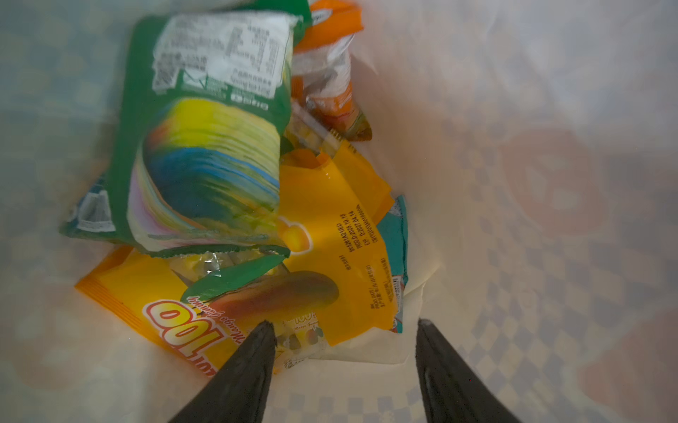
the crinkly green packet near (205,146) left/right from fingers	left 0.06 m
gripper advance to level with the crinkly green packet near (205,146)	0.04 m
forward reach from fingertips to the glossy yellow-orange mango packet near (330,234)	0.07 m
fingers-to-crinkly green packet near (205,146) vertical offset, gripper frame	up 0.06 m
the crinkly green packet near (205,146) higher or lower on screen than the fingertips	higher
